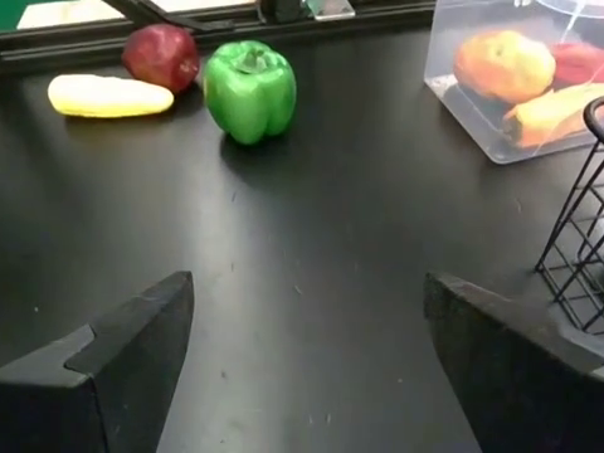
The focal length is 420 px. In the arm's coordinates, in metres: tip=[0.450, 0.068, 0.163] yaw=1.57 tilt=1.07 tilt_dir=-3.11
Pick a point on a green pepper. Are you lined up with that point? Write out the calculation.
Green pepper: at (249, 79)
Where the gripper would land, going straight down: (318, 447)
Gap right in the image ~ -0.041 m
Gap up in the image ~ 0.255 m
Image right, in the arm's axes = (cos(yaw), sin(yaw)) = (cos(1.57), sin(1.57)) = (0.001, 1.000)
Image up, in the arm's axes = (-sin(yaw), cos(yaw)) = (-1.000, 0.001)
Move = gap right * image right + gap up * image up = -0.041 * (0.001, 1.000) + 0.255 * (-1.000, 0.001) = (-0.255, -0.041) m
Target = tip + move = (0.450, 0.068) + (-0.255, -0.041) = (0.195, 0.027) m
Length of the move = sqrt((-0.255)**2 + (-0.041)**2) = 0.258 m
Lined up (within 0.02 m)? 0.258 >= 0.02, so no
